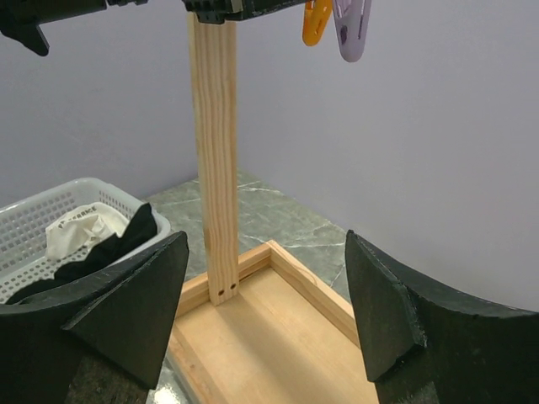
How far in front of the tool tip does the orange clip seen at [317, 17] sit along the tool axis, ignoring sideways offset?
18.9 cm
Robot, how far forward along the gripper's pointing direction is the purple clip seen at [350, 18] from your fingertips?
14.7 cm
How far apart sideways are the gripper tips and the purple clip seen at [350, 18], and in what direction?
5.3 cm right
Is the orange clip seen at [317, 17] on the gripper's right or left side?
right
